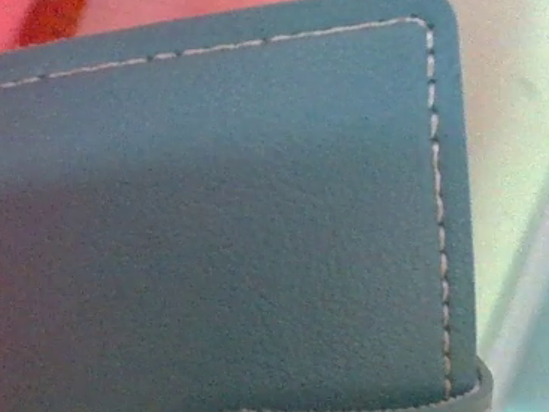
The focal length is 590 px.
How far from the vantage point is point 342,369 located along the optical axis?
0.061m

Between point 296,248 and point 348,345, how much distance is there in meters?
0.011

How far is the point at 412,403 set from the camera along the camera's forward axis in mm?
62

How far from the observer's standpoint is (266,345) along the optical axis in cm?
6.0

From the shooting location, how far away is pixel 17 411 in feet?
0.199

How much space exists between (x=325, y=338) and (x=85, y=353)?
25 millimetres

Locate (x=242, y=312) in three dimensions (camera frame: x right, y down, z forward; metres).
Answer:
(-0.003, 0.011, 0.060)

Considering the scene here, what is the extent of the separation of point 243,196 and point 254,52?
0.54 inches

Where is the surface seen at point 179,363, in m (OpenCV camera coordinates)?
(-0.010, 0.016, 0.060)

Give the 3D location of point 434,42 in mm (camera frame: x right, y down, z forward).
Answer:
(15, -15, 58)

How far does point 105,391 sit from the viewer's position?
0.197 feet

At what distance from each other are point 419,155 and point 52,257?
1.50 inches

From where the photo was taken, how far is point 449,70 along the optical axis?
5.8 centimetres

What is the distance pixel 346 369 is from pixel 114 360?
0.024m

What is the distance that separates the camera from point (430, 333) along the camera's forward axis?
0.200ft

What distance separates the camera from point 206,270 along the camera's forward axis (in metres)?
0.059

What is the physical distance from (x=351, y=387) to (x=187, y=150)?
0.097ft

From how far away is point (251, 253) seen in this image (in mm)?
59
